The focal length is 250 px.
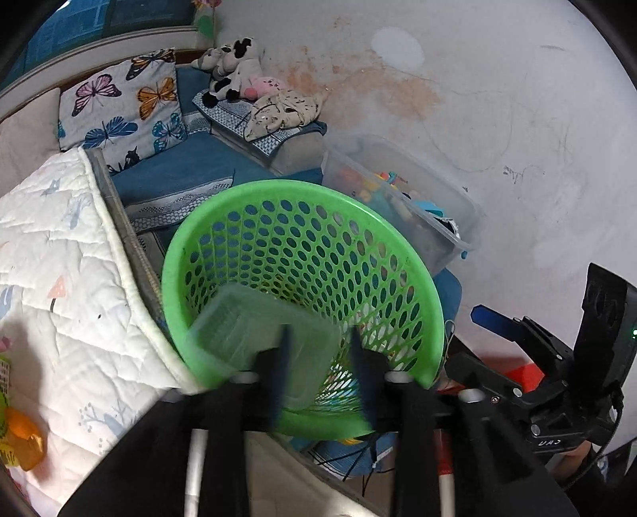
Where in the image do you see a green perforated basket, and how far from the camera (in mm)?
(302, 199), 290 mm

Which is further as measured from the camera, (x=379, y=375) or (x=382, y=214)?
(x=382, y=214)

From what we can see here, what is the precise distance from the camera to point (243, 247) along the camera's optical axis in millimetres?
299

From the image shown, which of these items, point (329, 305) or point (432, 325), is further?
point (329, 305)

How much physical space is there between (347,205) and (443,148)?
0.57 metres

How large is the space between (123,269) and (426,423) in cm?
22.5

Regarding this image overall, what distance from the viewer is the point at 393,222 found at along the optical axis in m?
0.55

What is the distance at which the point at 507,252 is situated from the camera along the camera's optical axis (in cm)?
62.8

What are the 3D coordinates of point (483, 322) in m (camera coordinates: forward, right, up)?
(0.186, 0.153, -0.048)

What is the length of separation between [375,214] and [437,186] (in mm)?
544

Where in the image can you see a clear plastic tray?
(239,329)

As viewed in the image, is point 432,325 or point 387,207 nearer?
point 432,325

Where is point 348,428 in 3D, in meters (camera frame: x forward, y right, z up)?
(0.138, 0.021, -0.106)

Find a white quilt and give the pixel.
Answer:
(60,278)

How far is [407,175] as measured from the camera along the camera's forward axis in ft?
2.43

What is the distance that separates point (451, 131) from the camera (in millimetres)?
578

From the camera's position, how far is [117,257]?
163 millimetres

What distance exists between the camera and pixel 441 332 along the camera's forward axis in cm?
22.2

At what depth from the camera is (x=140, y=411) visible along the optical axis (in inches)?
4.08

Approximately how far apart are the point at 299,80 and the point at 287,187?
0.89m
